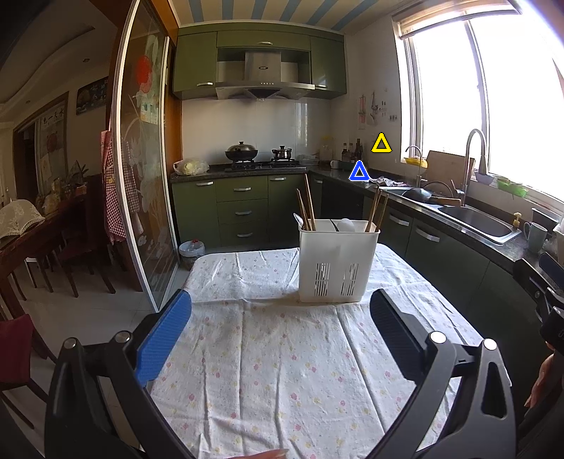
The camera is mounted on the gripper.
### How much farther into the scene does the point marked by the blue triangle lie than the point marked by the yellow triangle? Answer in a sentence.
The point marked by the blue triangle is farther by 1.0ft.

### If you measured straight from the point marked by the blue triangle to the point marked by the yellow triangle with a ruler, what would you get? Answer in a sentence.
My estimate is 1.2ft.

